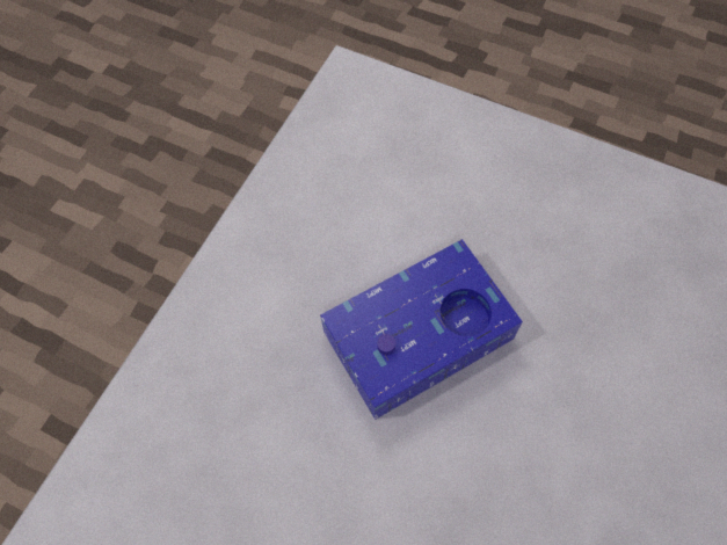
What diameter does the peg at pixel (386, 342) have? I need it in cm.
1.4 centimeters

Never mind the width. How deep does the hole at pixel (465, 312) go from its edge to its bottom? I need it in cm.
1.7 centimeters

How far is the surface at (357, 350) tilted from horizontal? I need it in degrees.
0 degrees

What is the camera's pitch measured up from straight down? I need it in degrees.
26 degrees

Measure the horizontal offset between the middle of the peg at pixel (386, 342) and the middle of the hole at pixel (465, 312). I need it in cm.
6.7 centimeters

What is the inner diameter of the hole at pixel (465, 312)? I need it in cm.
3.9 centimeters

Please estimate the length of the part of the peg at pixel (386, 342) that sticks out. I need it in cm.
0.9 centimeters

